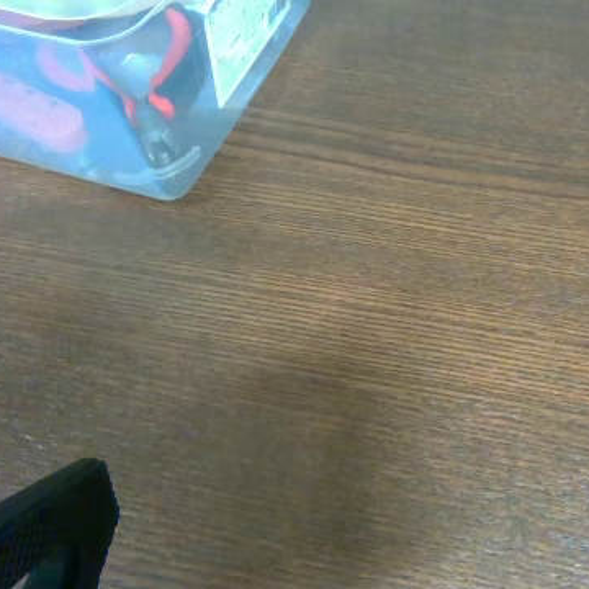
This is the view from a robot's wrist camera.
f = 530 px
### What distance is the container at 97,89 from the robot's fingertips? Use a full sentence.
The distance separating the container at 97,89 from the fingertips is 17.2 cm.

